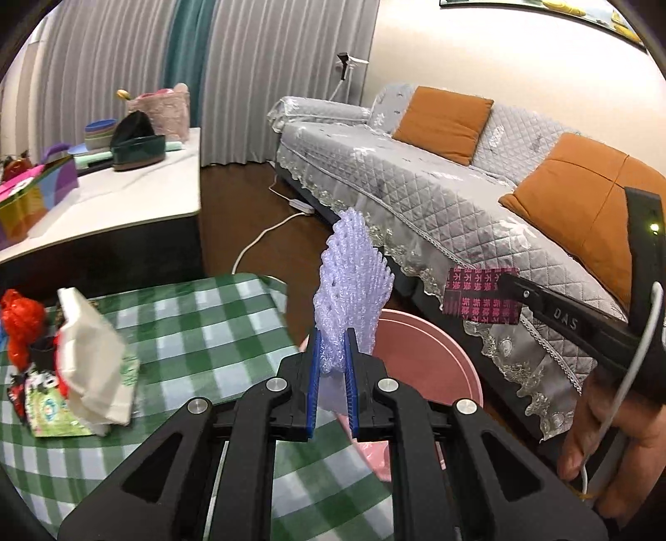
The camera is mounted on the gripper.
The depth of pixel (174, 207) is eleven inches.
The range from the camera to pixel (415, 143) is forty-seven inches.
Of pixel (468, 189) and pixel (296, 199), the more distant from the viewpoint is pixel (296, 199).
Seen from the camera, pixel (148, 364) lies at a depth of eight inches.
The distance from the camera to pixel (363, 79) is seventy-three inches.
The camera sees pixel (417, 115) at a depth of forty-six inches.
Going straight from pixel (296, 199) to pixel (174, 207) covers forty-six inches.
